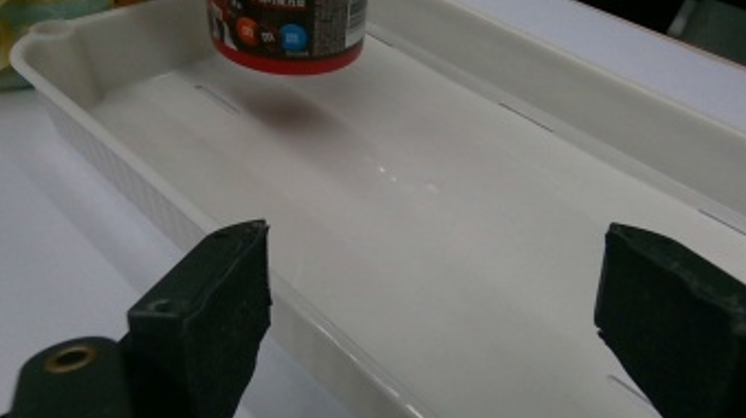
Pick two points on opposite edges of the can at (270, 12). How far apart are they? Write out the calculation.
Real span ≈ 6.2 cm
Edge pixels: (207, 12), (366, 12)
Span in the image = 366 - 207 = 159 px
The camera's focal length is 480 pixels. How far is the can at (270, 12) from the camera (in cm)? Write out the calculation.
Distance = focal length * real span / span in the image = 480 * 6.2 / 159 = 18.7 cm
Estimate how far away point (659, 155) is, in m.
0.241
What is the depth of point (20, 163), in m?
0.203
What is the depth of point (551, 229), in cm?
21.0
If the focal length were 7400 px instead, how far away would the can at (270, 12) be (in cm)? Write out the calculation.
Distance = focal length * real span / span in the image = 7400 * 6.2 / 159 = 288.6 cm
